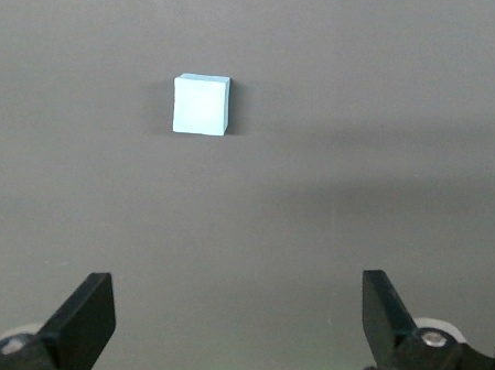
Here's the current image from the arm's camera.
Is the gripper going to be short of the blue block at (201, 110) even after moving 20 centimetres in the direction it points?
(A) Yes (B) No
(A) Yes
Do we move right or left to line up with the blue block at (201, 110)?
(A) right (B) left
(B) left
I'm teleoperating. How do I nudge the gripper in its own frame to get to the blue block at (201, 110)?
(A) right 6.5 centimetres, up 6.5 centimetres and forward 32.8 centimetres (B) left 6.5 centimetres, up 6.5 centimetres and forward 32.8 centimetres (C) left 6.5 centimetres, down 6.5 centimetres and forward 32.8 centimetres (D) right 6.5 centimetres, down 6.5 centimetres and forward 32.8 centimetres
(B) left 6.5 centimetres, up 6.5 centimetres and forward 32.8 centimetres
